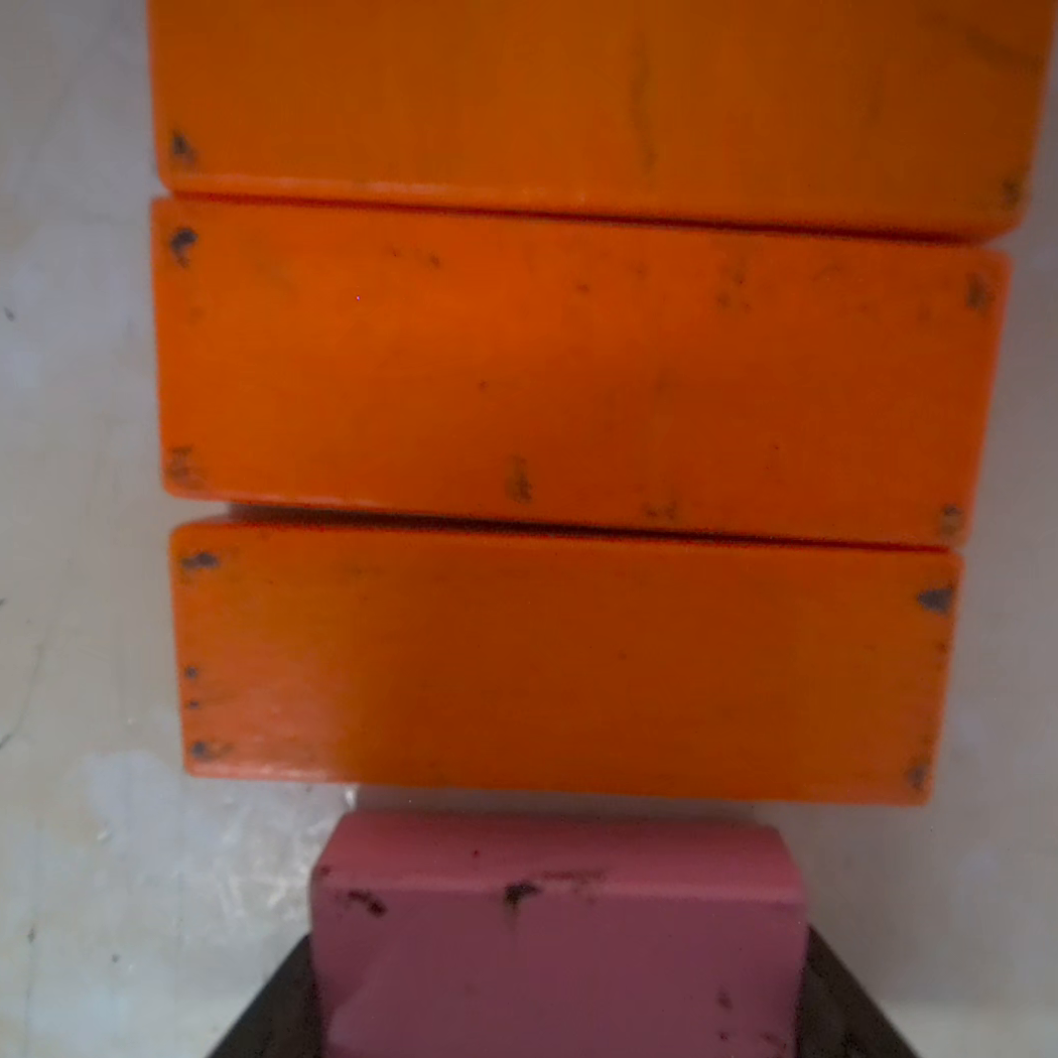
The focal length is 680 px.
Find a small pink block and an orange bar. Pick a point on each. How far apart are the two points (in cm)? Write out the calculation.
Small pink block: at (525, 950), depth ≈ 8.3 cm
Orange bar: at (391, 657), depth ≈ 8.0 cm
Difference in the image plane ≈ 3.7 cm
Depth difference = 8.3 - 8.0 = 0.3 cm
Straight-line distance = √(difference in the image plane² + depth difference²) = √(3.7² + 0.3²) = 3.7 cm
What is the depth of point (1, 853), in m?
0.100
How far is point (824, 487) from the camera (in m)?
0.076
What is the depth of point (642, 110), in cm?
6.9
